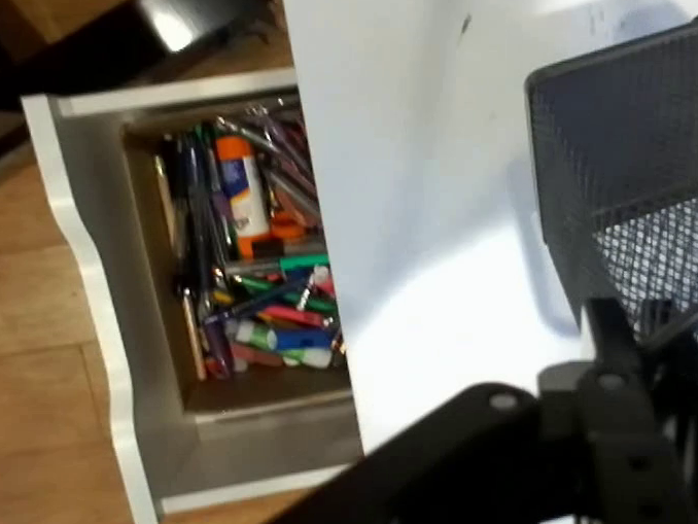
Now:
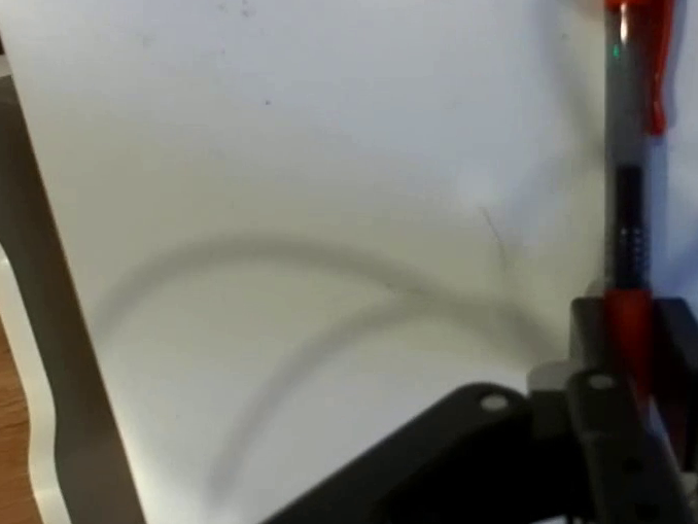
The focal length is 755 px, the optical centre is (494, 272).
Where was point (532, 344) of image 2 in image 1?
hidden
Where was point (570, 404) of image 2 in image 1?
on the gripper
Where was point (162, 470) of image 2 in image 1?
hidden
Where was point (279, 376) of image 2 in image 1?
hidden
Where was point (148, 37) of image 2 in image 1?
[410, 243]
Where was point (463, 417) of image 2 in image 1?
on the gripper
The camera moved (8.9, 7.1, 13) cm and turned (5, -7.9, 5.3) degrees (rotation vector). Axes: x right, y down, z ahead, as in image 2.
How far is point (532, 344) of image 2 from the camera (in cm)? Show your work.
Same point in image 1: hidden, so can't triangulate
Estimated depth ≈ 18.2 cm
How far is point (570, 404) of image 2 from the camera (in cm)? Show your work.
Same point in image 1: it moves with the camera, so can't triangulate
Estimated depth ≈ 12.2 cm
